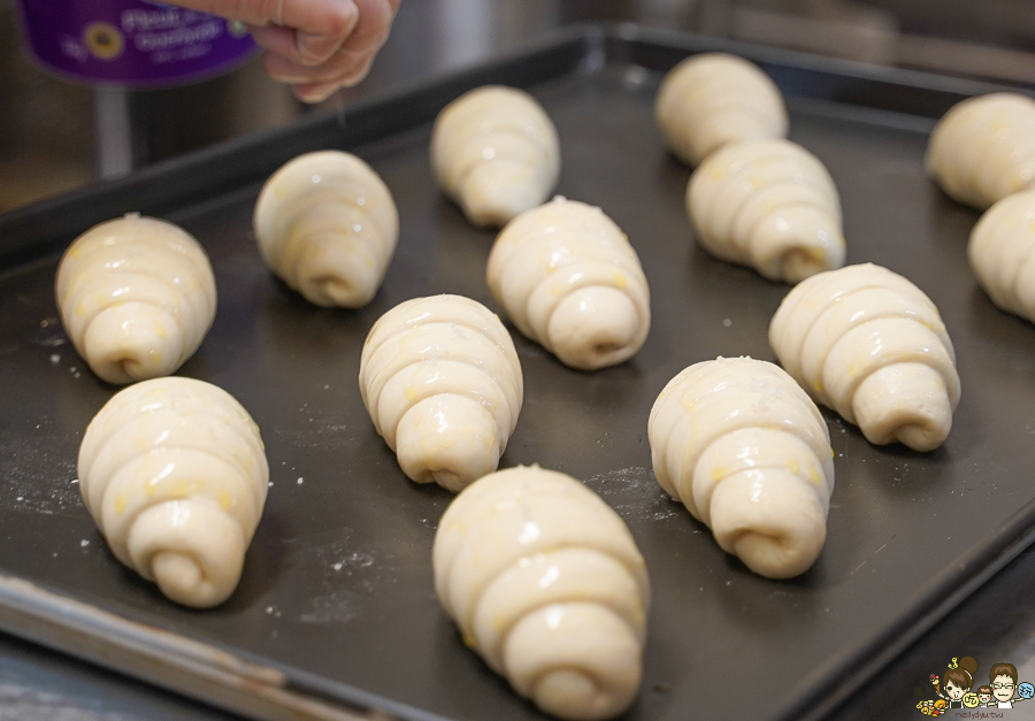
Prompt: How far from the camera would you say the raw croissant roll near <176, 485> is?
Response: 536 millimetres.

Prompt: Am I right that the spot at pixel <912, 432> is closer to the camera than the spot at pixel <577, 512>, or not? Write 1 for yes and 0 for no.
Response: 0

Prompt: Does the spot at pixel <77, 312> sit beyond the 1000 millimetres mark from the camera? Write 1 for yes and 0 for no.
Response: 0

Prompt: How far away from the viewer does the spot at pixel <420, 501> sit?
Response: 601 millimetres.

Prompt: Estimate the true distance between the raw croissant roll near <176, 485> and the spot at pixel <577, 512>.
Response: 127 millimetres.

